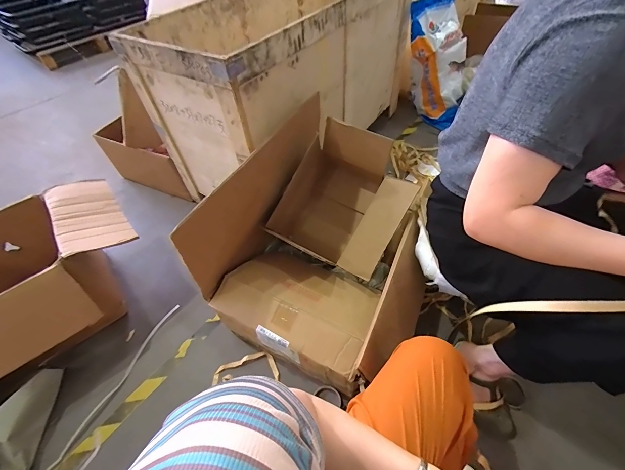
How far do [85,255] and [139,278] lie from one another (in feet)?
1.24

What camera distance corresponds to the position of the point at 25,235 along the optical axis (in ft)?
3.66

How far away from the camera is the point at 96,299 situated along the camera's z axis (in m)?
0.92

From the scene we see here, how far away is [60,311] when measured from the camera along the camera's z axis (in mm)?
814

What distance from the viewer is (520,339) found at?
2.163 feet

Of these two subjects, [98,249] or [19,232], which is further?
[19,232]

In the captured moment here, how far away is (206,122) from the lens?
0.95m

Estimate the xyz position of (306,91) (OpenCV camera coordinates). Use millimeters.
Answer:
(-21, -484, 1004)

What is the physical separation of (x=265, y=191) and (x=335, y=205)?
31.8 cm

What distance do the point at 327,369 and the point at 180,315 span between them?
627mm

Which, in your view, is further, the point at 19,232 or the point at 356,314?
the point at 19,232

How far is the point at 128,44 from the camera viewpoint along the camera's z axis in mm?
884

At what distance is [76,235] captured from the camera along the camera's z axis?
920mm

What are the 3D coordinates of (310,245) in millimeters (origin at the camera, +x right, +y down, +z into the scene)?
(-7, 39, 1109)

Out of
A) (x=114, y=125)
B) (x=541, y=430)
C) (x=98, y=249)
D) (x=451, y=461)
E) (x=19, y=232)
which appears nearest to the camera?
(x=451, y=461)

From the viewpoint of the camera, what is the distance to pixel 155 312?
3.581 ft

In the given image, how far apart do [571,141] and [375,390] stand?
18.83 inches

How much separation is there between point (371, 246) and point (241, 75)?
1.916ft

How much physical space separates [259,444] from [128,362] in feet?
3.41

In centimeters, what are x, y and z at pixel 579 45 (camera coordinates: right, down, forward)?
(29.7, -21.0, 33.0)

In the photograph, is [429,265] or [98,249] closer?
[429,265]

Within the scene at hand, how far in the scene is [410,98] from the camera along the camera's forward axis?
1.82 m

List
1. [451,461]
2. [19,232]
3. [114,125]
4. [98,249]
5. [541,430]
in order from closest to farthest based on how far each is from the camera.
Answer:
[451,461]
[541,430]
[98,249]
[19,232]
[114,125]
